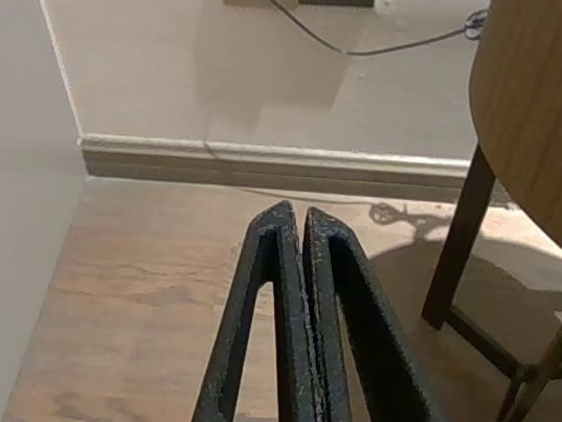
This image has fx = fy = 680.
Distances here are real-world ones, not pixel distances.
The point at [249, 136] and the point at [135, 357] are 35 cm apart.
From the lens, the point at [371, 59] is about 87 cm away.
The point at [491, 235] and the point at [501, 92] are 79 cm apart.
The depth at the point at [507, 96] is 39 cm.
